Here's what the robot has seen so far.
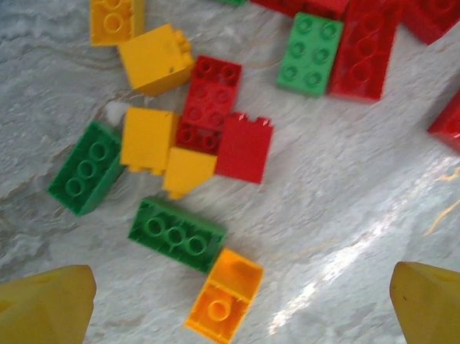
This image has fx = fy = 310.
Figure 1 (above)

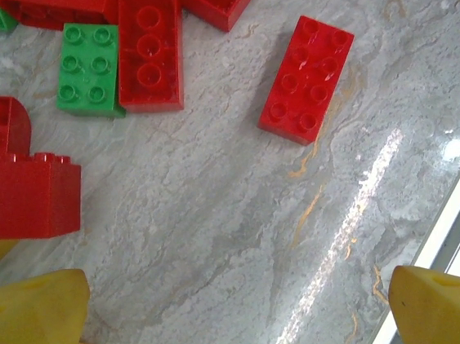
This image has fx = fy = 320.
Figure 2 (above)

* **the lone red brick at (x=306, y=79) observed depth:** 6.7 in
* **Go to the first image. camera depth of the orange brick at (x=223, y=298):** 7.7 in
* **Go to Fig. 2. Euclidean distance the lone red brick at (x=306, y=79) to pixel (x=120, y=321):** 6.7 in
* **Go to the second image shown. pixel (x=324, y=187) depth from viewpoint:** 7.3 in
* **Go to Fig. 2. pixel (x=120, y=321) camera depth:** 7.2 in
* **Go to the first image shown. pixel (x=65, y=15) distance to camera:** 9.3 in
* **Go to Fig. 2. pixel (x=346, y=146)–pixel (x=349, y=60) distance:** 2.0 in
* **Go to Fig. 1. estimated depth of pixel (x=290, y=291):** 9.0 in
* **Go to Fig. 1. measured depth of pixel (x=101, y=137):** 8.7 in
